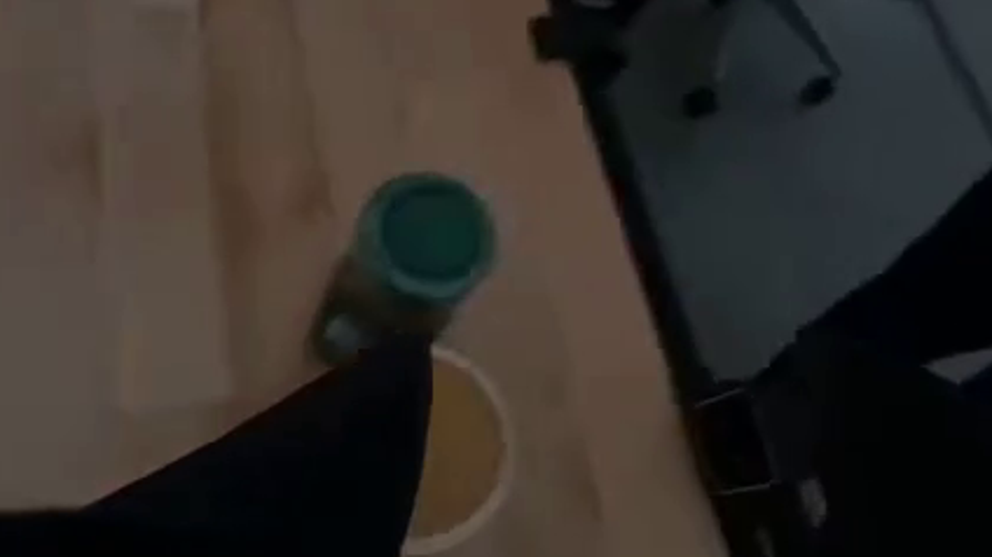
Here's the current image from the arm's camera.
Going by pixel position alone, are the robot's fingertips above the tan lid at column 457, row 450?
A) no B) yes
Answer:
B)
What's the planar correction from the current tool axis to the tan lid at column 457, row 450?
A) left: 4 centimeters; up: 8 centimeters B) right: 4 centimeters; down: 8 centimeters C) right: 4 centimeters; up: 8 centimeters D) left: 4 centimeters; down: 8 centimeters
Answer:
D)
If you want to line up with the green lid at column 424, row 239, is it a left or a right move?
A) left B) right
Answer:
A)
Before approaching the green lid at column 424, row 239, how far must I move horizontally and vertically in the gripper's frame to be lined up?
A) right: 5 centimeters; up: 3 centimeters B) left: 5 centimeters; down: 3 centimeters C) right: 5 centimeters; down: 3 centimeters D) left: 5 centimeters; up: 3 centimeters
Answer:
B)
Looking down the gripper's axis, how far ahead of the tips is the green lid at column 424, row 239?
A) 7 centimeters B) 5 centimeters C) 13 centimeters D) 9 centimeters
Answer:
C)
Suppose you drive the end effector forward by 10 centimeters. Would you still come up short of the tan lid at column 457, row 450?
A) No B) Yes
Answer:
A)
